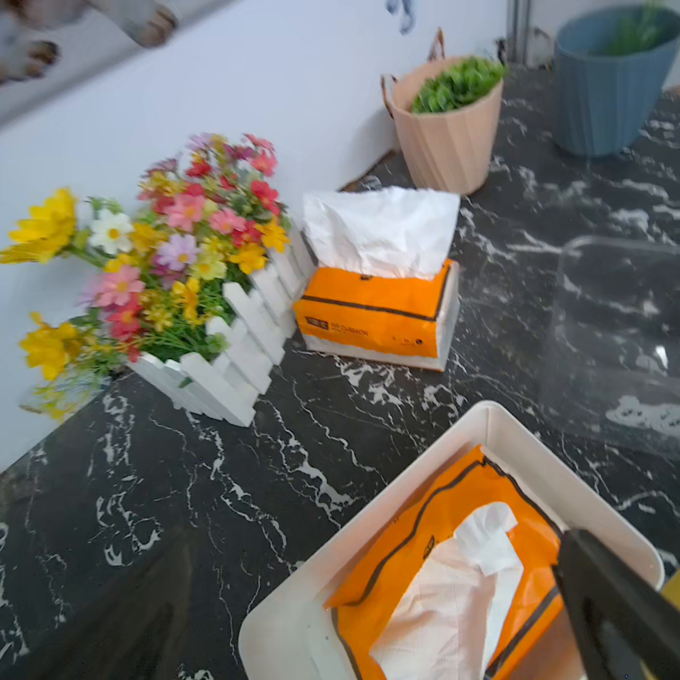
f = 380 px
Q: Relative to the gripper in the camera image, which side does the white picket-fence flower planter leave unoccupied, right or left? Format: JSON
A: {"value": "right"}
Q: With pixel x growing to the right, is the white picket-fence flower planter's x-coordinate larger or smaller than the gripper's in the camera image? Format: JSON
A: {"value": "smaller"}
